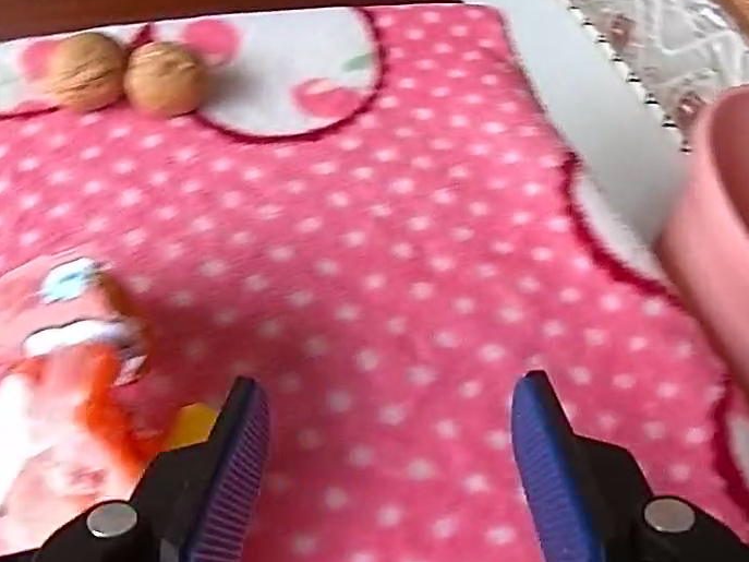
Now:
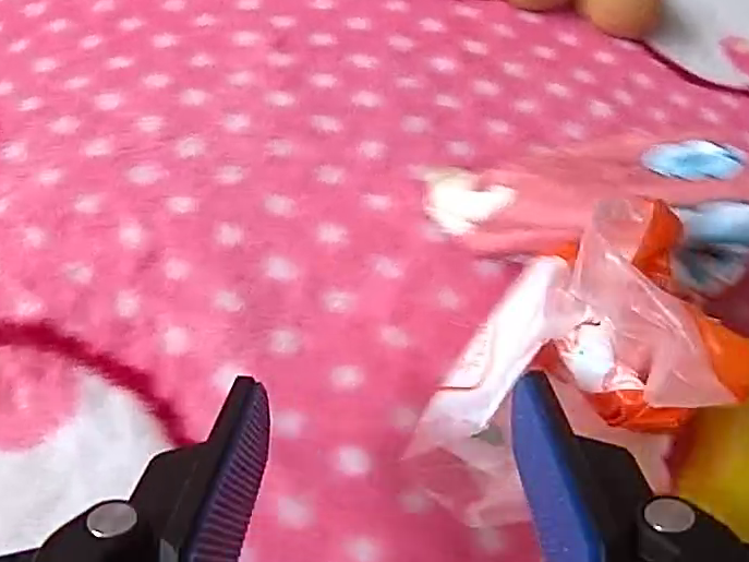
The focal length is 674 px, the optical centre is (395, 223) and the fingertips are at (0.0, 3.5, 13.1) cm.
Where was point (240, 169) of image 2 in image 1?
out of view
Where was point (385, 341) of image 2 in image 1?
out of view
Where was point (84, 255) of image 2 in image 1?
out of view
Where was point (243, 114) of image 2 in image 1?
out of view
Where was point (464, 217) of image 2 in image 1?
out of view
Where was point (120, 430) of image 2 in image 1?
out of view
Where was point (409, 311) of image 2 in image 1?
out of view
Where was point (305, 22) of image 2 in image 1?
out of view
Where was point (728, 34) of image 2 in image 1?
[304, 79]
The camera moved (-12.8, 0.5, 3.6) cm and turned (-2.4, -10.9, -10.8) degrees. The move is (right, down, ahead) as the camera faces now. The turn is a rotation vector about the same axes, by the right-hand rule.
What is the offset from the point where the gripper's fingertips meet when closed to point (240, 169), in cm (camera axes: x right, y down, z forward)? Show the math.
In image 1: out of view, so can't triangulate
Depth by eye: about 19.4 cm
Right of the camera = (x - centre x) * depth / focal length = (240 - 395) * 19.4 / 674 = -4.5 cm
Down from the camera = (y - centre y) * depth / focal length = (169 - 223) * 19.4 / 674 = -1.6 cm
Offset = (right, down, depth) - fingertips = (-4.5, -1.6, 19.4) - (0.0, 3.5, 13.1) = (-4.5, -5.1, 6.3) cm
Between the fingers? no
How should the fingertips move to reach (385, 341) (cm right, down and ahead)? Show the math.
In image 1: out of view, so can't triangulate
Depth by eye: about 16.8 cm
Right of the camera = (x - centre x) * depth / focal length = (385 - 395) * 16.8 / 674 = -0.2 cm
Down from the camera = (y - centre y) * depth / focal length = (341 - 223) * 16.8 / 674 = 2.9 cm
Offset = (right, down, depth) - fingertips = (-0.2, 2.9, 16.8) - (0.0, 3.5, 13.1) = (-0.2, -0.6, 3.7) cm
Between the fingers? no
